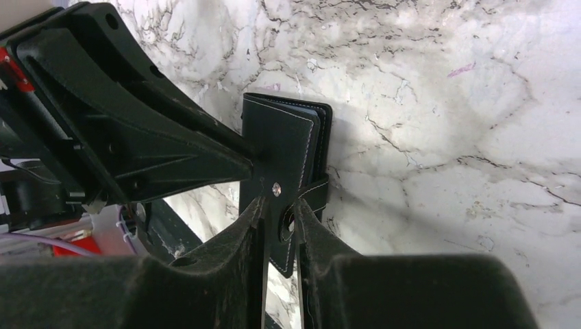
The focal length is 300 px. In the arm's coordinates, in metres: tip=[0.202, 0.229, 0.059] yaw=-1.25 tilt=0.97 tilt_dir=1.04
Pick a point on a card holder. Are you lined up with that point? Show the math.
Card holder: pixel (285, 123)
Spot straight below the gripper: (328, 188)
Offset right in the image ≈ -0.027 m
Offset up in the image ≈ 0.039 m
Image right, in the arm's axes = (cos(yaw), sin(yaw)) = (cos(-1.25), sin(-1.25)) = (0.315, -0.949)
Image up, in the arm's axes = (-sin(yaw), cos(yaw)) = (0.949, 0.315)
Move = offset right × image right + offset up × image up = -0.027 × (0.315, -0.949) + 0.039 × (0.949, 0.315) = (0.029, 0.038) m
Target = tip + move = (0.202, 0.229) + (0.029, 0.038) = (0.231, 0.267) m
Length of the move = √(0.029² + 0.038²) = 0.048 m
Lined up (within 0.02 m)? 0.048 ≥ 0.02, so no
